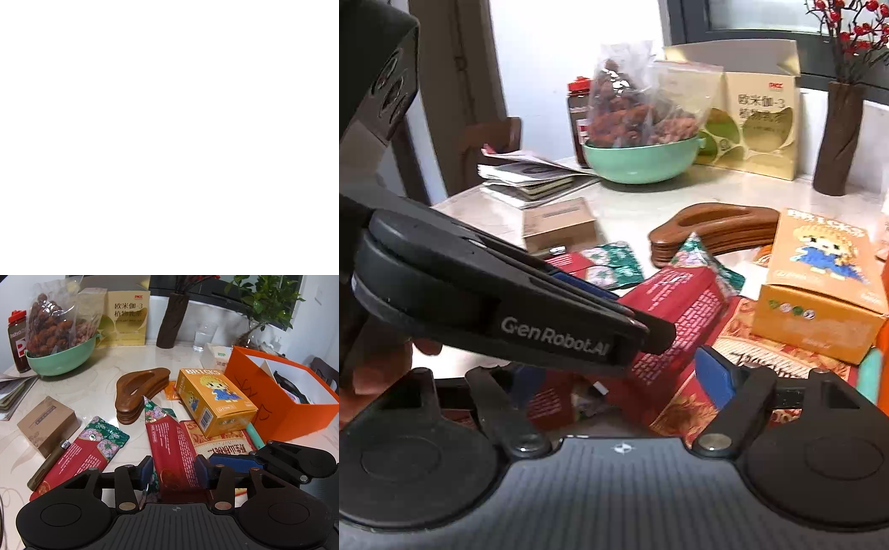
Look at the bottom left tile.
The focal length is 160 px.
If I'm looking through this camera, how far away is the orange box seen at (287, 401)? 16.9 centimetres
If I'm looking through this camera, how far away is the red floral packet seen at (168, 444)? 17.4 centimetres
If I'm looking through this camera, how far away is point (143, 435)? 21.5 centimetres
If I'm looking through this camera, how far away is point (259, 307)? 29.3 centimetres
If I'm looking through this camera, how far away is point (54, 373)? 26.6 centimetres
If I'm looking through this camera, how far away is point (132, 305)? 35.2 centimetres
